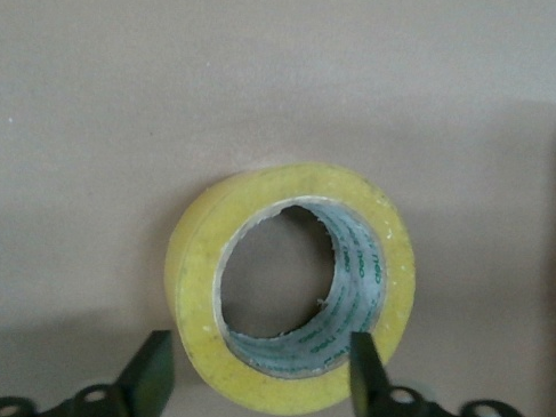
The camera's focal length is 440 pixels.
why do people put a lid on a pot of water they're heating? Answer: so it boils faster
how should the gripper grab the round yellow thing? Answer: pinch the ring's wall, one finger in the hole
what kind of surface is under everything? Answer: it's a plain, flat greyish-beige surface.
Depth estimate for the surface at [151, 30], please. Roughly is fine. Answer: 0.20 m.
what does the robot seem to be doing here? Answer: it looks like it's lining up its gripper to pick up a roll of tape.
